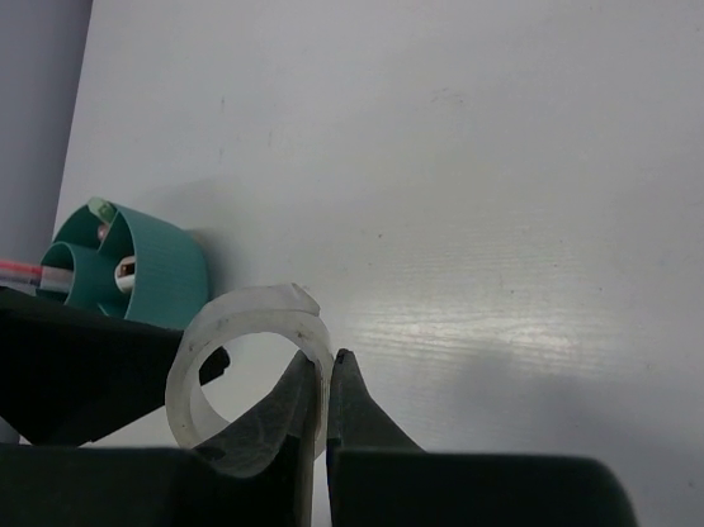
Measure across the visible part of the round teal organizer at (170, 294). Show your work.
Real size ~ 13.2 cm
Opposite edges: (51, 244), (208, 284)
Apparent size = sqrt((208 - 51)**2 + (284 - 244)**2) = 162 px
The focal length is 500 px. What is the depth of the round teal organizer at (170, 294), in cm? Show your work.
Distance from the camera = focal length * real size / apparent size = 500 * 13.2 / 162 = 40.7 cm
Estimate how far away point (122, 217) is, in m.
0.416
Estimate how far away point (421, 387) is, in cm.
34.4
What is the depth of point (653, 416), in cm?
26.9
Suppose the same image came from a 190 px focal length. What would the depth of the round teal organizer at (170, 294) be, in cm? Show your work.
Distance from the camera = focal length * real size / apparent size = 190 * 13.2 / 162 = 15.5 cm
